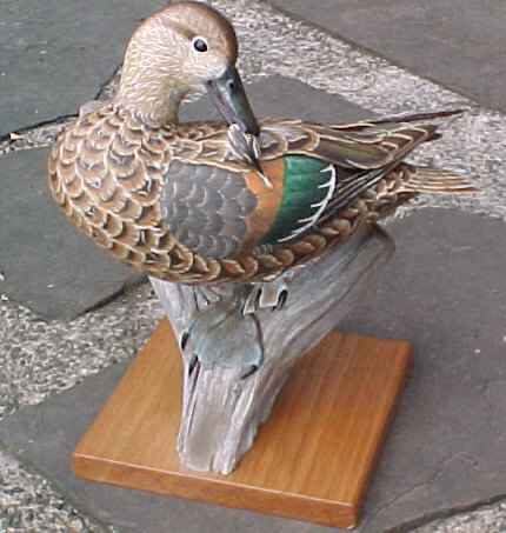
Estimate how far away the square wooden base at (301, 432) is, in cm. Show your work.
Edge pixels: (111, 392), (382, 443)
Actual size ≈ 17.1 cm
Apparent size = sqrt((382 - 111)^2 + (443 - 392)^2) = 276 px
Focal length ≈ 2070 px
Distance = focal length * actual size / apparent size = 2070 * 17.1 / 276 = 128.2 cm
